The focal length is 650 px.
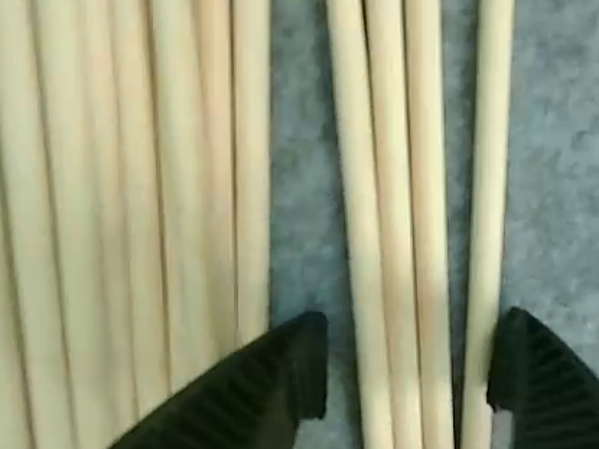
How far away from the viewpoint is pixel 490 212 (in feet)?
0.442

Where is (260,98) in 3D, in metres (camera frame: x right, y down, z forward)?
(-0.008, -0.025, 0.132)

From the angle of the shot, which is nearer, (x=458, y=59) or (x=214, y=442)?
(x=214, y=442)

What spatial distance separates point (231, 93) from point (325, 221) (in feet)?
0.112

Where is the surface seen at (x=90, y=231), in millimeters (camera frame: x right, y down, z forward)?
(-43, 1, 138)

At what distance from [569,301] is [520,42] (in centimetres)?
5.9

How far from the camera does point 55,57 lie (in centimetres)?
12.9

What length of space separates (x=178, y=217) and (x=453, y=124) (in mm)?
61

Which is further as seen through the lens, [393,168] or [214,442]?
[393,168]

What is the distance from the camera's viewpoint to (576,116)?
0.133 metres

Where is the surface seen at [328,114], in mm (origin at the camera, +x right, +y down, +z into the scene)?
(6, -23, 138)

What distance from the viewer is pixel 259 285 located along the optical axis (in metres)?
0.143

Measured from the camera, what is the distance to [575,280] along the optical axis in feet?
0.469

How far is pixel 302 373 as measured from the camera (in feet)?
0.398

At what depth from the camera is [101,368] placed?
0.483 feet

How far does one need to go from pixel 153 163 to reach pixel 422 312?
6.6 cm

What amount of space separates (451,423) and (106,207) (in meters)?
0.091

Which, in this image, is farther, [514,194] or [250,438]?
[514,194]

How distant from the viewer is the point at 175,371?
0.148 meters

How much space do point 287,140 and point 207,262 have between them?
0.031 m

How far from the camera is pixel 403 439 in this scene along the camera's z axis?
0.150 metres
